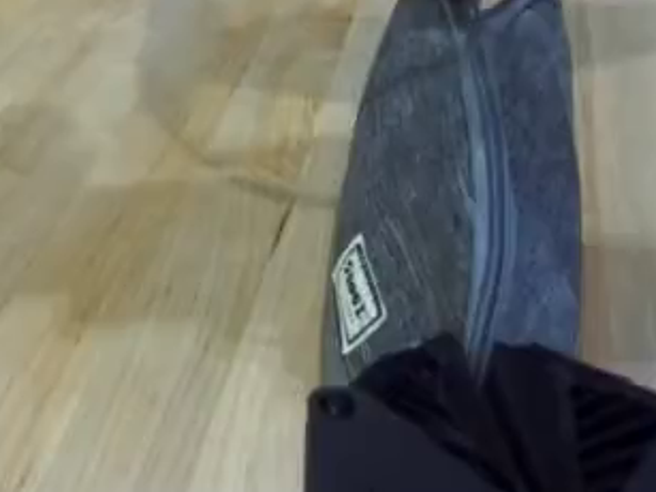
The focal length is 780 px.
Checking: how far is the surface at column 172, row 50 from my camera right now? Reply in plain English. About 428 millimetres.
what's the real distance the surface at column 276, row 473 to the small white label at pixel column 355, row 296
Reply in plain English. About 66 millimetres.
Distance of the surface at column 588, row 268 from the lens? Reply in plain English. Roughly 330 millimetres.
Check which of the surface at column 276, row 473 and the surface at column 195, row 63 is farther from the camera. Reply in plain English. I think the surface at column 195, row 63.
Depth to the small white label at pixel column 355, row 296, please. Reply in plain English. Close to 229 millimetres.
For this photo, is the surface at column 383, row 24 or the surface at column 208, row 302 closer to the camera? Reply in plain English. The surface at column 208, row 302 is closer to the camera.
